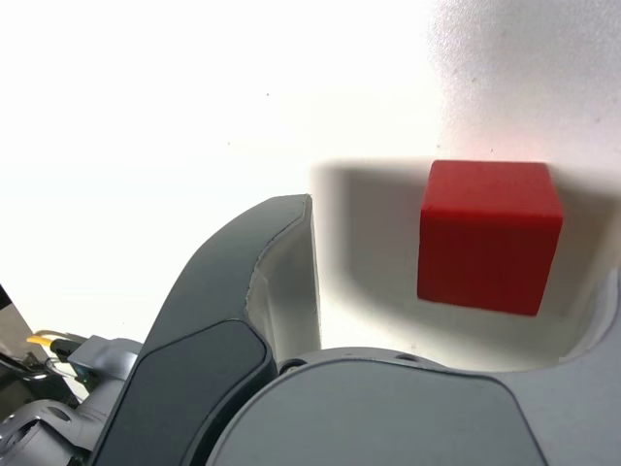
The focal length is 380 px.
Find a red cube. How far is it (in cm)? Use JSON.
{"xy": [490, 214], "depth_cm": 11.3}
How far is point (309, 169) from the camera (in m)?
0.175
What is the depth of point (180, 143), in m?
0.194
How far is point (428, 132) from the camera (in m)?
0.147
